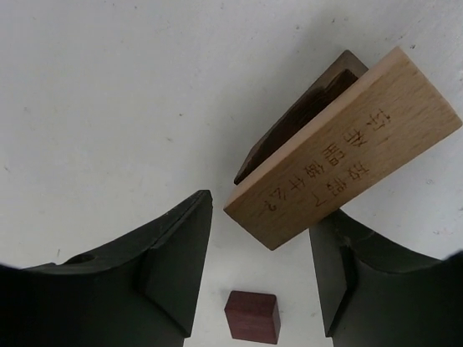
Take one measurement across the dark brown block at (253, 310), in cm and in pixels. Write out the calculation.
Physical size: about 3.0 cm
Edges: (250, 340), (255, 293)
Apparent size = sqrt((255 - 250)^2 + (340 - 293)^2) = 47 px
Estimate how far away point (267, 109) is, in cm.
13.8
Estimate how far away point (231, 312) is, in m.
0.19
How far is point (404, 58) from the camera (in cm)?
7.8
